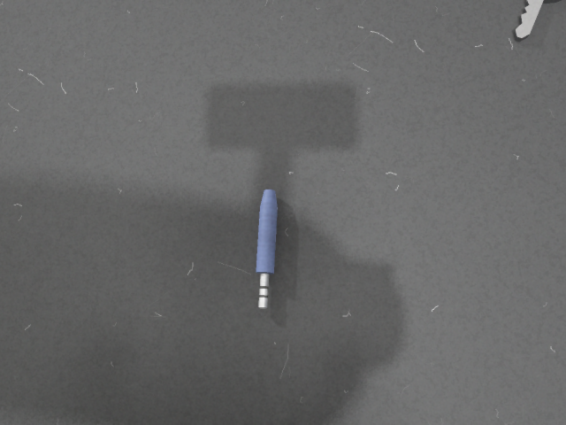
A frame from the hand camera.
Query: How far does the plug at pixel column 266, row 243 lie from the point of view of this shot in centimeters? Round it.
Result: 19 centimeters
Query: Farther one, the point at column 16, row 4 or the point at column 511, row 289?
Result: the point at column 16, row 4
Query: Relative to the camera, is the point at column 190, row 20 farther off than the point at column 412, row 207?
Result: yes
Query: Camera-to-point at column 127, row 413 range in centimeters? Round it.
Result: 19 centimeters
